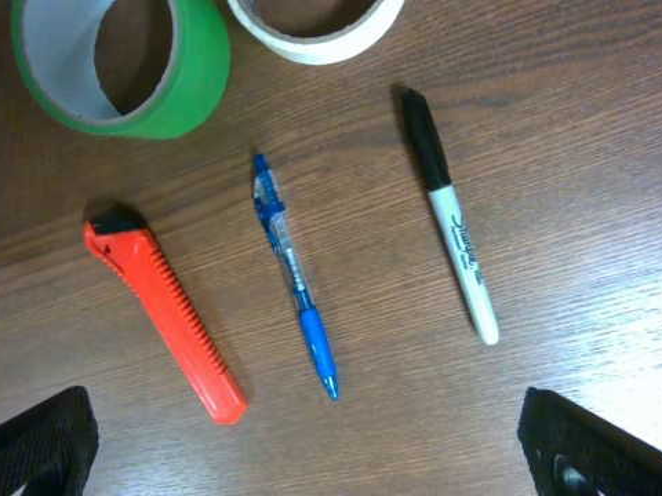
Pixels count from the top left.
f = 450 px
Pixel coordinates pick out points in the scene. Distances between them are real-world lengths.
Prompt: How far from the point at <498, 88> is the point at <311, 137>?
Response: approx. 96 mm

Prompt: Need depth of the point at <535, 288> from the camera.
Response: approx. 235 mm

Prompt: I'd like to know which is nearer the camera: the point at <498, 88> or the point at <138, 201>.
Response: the point at <498, 88>

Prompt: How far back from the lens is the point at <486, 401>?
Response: approx. 250 mm

